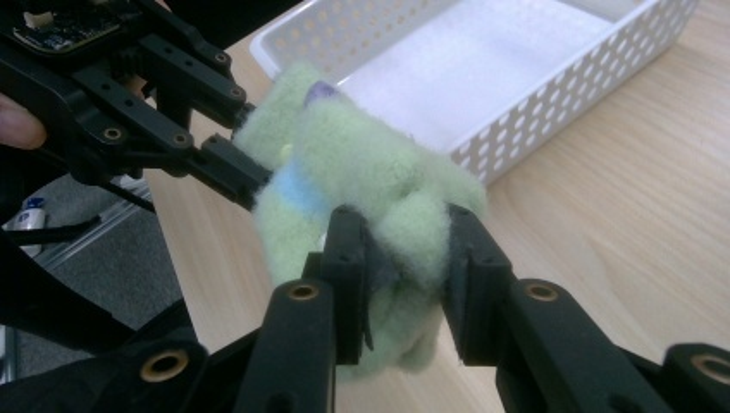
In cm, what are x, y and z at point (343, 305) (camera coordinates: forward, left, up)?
(7.1, 0.4, -1.9)

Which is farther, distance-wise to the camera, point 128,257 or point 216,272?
point 128,257

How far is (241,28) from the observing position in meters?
0.601

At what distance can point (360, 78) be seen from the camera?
376 millimetres

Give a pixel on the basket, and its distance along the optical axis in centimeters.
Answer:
(569, 85), 23.1 centimeters

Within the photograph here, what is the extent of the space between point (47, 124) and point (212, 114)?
63 millimetres

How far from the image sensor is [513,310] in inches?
2.59

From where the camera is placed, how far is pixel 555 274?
235 mm

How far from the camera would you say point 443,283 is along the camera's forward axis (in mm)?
84

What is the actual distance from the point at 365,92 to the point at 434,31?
0.099 meters

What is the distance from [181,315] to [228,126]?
384 mm

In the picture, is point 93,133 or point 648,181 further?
point 648,181

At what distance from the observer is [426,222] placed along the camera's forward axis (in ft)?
0.276

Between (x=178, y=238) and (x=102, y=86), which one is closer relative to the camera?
(x=102, y=86)

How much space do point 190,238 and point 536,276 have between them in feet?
0.920

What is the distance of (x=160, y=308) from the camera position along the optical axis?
1.082 m

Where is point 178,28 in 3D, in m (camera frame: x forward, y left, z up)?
(0.175, 0.087, 0.084)

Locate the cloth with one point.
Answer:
[362,172]

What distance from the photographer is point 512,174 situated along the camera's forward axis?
0.278m
